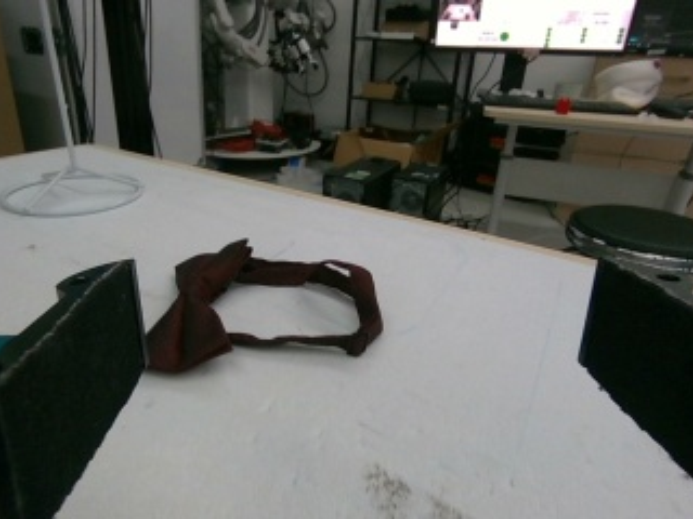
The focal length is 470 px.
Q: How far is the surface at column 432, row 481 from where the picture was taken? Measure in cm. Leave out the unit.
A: 19.1
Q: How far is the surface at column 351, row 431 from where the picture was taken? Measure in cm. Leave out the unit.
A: 21.1
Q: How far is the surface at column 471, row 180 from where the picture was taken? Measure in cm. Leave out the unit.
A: 284.6
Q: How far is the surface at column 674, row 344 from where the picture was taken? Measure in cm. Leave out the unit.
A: 7.3
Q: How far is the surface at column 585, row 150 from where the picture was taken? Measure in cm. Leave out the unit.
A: 218.8
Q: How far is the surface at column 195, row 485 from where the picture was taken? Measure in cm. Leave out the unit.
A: 17.8
